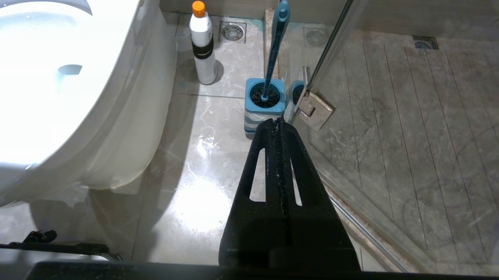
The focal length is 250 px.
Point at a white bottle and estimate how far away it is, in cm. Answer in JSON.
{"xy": [200, 23], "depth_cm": 63.4}
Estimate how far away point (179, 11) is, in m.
0.928
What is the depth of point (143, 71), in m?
0.548
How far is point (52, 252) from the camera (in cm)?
42.3
